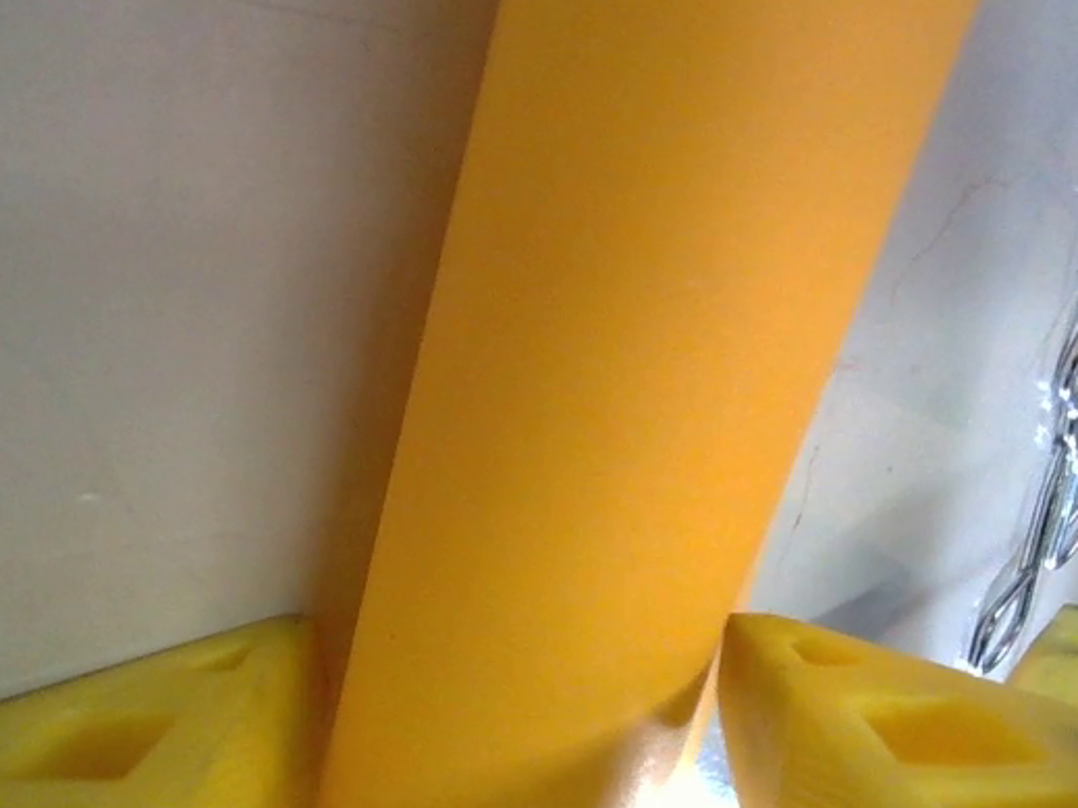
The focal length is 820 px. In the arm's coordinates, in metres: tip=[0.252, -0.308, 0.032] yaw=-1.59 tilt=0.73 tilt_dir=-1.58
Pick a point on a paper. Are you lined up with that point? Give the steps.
Paper: at (669, 312)
Spot straight below the gripper: (517, 656)
Error right in the picture ≈ 0.004 m
Error up in the picture ≈ 0.046 m
Picture right, in the arm's axes = (cos(yaw), sin(yaw)) = (cos(-1.59), sin(-1.59)) = (-0.019, -1.000)
Picture up, in the arm's axes = (-sin(yaw), cos(yaw)) = (1.000, -0.019)
Move = error right × picture right + error up × picture up = 0.004 × (-0.019, -1.000) + 0.046 × (1.000, -0.019) = (0.046, -0.005) m
Goal = tip + move = (0.252, -0.308) + (0.046, -0.005) = (0.298, -0.313) m
Distance to move = √(0.046² + (-0.005)²) = 0.046 m
Lined up (within 0.02 m)? 0.046 ≥ 0.02, so no
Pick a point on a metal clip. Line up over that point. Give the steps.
Metal clip: at (1076, 414)
Spot straight below the gripper: (517, 656)
Error right in the picture ≈ 0.273 m
Error up in the picture ≈ -0.076 m, after correcting for the viewing angle (in raw pixels, the point is above the landing spot)
Picture right, in the arm's axes = (cos(yaw), sin(yaw)) = (cos(-1.59), sin(-1.59)) = (-0.019, -1.000)
Picture up, in the arm's axes = (-sin(yaw), cos(yaw)) = (1.000, -0.019)
Move = error right × picture right + error up × picture up = 0.273 × (-0.019, -1.000) + (-0.076) × (1.000, -0.019) = (-0.081, -0.272) m
Goal = tip + move = (0.252, -0.308) + (-0.081, -0.272) = (0.171, -0.580) m
Distance to move = √((-0.081)² + (-0.272)²) = 0.284 m
Already lined up (within 0.02 m)? 0.284 ≥ 0.02, so no
